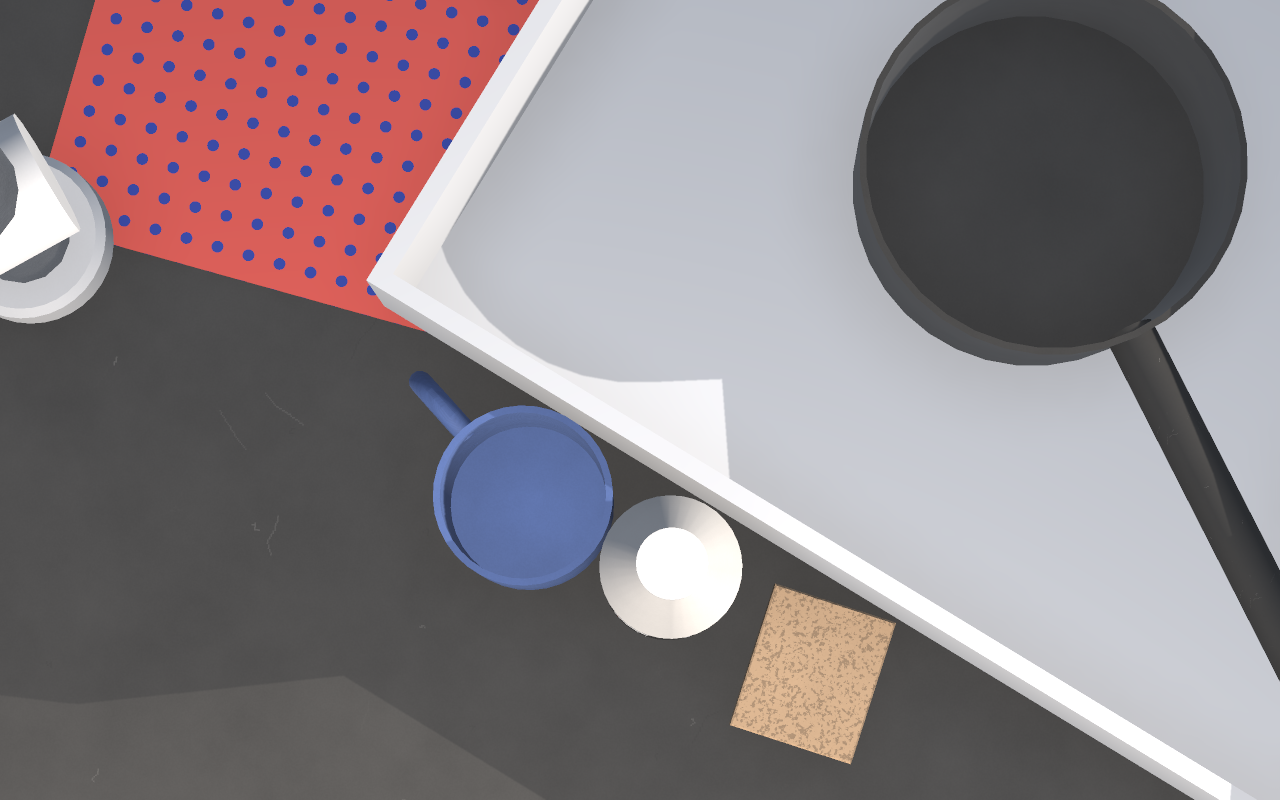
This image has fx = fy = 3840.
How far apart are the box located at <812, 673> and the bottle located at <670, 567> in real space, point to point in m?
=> I get 0.17 m.
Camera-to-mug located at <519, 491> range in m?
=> Around 1.76 m.
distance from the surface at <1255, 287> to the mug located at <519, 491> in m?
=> It's about 0.35 m.
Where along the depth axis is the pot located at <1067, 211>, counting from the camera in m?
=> The pot located at <1067, 211> sits about 1.77 m away.
